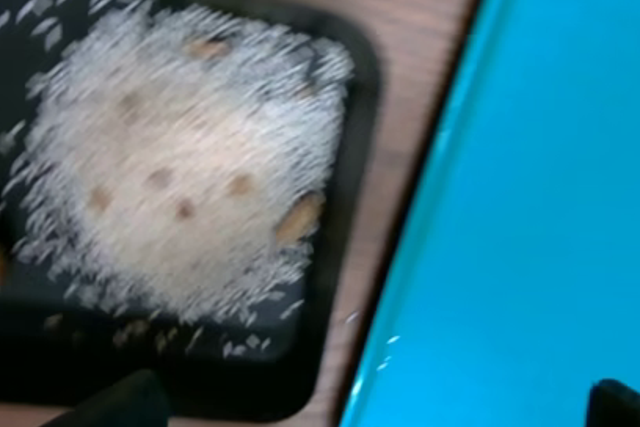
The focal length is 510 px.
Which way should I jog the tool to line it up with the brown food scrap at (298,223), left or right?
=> left
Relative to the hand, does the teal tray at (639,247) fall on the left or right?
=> right
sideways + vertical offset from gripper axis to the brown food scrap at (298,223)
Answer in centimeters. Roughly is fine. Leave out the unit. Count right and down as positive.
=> [-4, 4]
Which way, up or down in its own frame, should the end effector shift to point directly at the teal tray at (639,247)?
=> down
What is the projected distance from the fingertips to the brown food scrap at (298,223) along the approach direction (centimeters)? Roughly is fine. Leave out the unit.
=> 15
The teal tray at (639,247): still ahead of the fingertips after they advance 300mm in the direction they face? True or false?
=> False
